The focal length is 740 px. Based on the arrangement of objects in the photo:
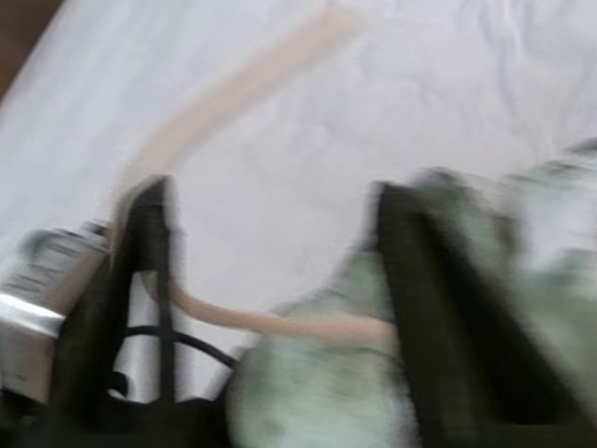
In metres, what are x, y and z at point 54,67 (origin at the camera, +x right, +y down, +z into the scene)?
(-0.323, -0.206, 0.947)

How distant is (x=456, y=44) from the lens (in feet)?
2.227

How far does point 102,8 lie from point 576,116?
0.611 m

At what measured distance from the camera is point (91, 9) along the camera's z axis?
952mm

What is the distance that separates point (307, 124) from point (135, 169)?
0.683 feet

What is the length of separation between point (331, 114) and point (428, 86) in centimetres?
9.5

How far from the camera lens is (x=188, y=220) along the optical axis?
2.436ft

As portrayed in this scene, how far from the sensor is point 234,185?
74.0cm

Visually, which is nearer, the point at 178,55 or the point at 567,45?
the point at 567,45

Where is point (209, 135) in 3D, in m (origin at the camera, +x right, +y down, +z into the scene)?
(-0.096, -0.093, 0.778)

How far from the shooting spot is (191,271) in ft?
2.366

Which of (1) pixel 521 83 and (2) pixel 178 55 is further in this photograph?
(2) pixel 178 55

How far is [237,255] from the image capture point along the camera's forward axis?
70.7 cm

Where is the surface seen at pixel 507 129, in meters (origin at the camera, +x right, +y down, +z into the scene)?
(0.169, -0.077, 0.628)

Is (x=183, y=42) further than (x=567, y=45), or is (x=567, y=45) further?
(x=183, y=42)

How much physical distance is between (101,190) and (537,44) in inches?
18.59

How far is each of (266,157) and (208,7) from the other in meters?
0.226

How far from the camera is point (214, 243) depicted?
0.725 meters

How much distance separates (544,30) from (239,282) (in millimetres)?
343

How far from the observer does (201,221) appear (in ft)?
2.430

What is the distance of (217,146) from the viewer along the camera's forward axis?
2.516 feet
